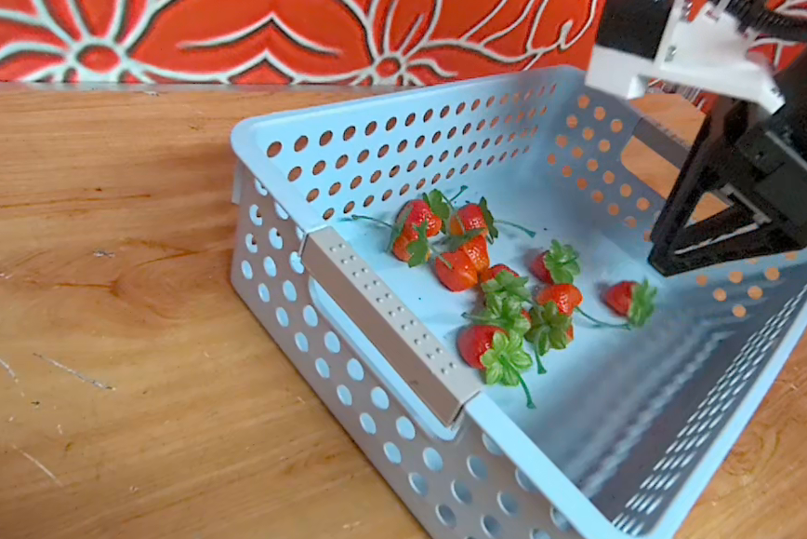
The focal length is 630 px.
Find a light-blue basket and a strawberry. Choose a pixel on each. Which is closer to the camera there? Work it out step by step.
Light-blue basket: pixel (562, 491), depth ≈ 18.2 cm
Strawberry: pixel (631, 297), depth ≈ 39.1 cm
Compare the depths: 18.2 < 39.1
Answer: light-blue basket
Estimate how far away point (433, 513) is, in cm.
23.7
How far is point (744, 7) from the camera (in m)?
0.28
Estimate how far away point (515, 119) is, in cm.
42.3
